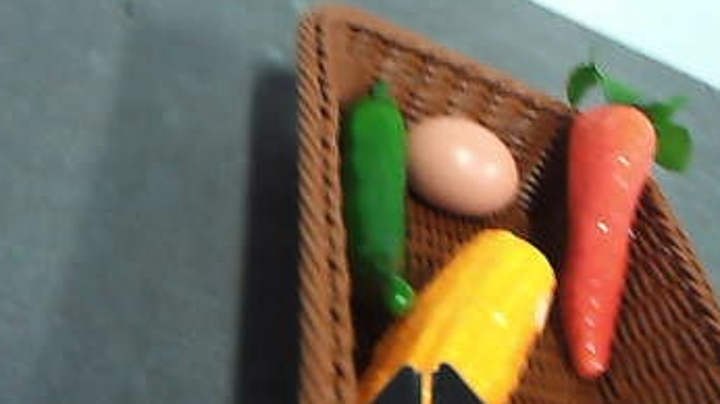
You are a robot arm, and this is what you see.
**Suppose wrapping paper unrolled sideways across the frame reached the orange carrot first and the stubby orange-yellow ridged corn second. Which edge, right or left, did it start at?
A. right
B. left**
A

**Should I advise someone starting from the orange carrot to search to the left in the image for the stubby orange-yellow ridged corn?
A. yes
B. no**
A

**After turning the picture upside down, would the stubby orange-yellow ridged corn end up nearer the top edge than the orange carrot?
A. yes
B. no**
A

